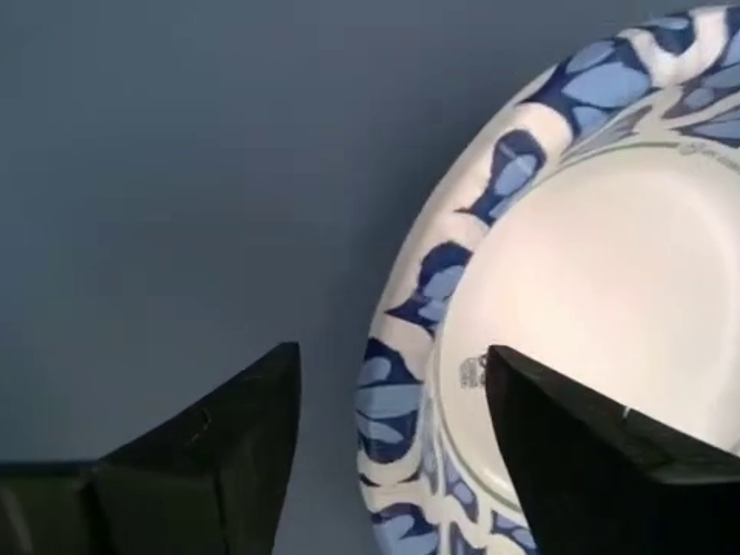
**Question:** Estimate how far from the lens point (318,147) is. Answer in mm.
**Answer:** approximately 136 mm

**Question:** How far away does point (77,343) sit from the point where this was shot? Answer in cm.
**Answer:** approximately 13.3 cm

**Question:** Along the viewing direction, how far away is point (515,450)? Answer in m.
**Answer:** approximately 0.088 m

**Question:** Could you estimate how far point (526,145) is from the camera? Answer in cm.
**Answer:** approximately 9.5 cm

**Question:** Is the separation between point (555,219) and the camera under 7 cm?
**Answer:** no

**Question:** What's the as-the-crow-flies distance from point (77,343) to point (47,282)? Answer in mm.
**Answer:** approximately 18 mm

